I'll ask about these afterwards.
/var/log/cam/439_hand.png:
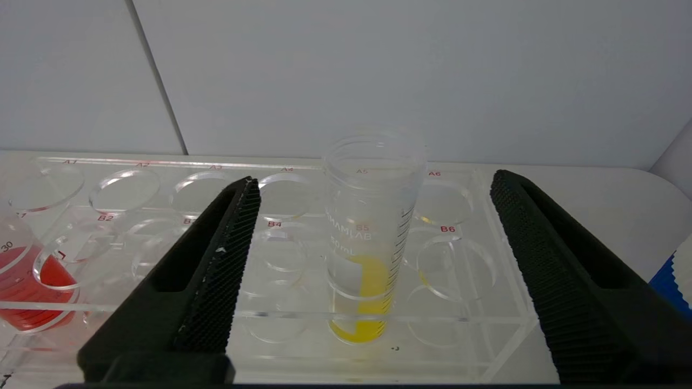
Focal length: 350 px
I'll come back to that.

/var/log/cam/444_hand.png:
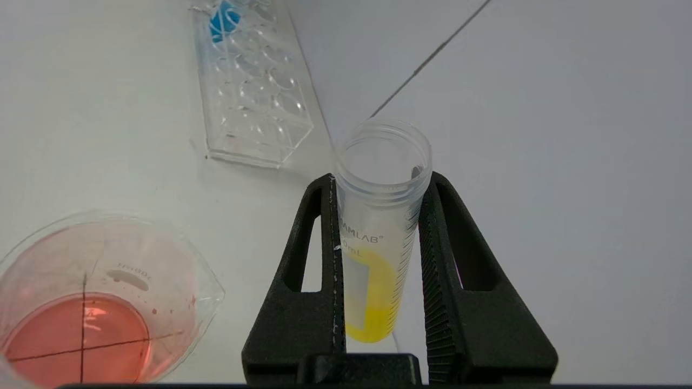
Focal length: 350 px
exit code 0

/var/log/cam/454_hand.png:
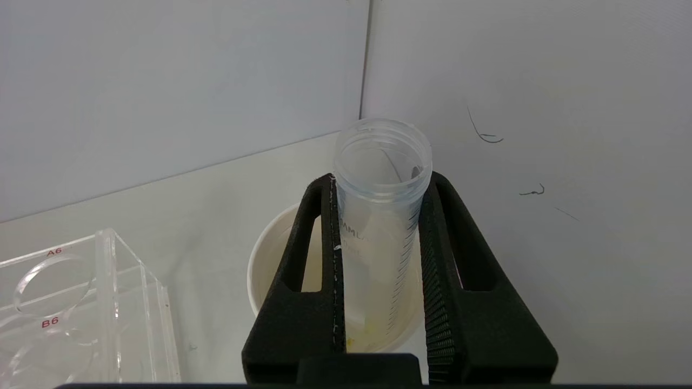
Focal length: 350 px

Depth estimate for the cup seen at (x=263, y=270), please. 151 millimetres
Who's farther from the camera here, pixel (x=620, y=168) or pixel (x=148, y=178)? Pixel (x=148, y=178)
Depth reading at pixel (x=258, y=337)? 73 millimetres
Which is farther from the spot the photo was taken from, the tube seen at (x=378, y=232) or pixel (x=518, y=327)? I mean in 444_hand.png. The tube seen at (x=378, y=232)
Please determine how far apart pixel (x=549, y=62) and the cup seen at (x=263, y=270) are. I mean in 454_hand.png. 147 millimetres
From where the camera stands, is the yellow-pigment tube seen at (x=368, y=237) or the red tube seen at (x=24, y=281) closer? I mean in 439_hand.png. The yellow-pigment tube
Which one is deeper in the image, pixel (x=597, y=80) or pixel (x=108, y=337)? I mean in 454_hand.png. Pixel (x=108, y=337)
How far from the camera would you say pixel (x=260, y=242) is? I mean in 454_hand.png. 156 millimetres
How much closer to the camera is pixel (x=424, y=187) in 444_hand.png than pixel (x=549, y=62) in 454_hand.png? 53 millimetres
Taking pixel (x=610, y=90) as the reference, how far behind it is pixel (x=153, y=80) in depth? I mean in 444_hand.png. 97 millimetres
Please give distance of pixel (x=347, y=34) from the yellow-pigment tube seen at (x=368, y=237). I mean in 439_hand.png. 170 millimetres
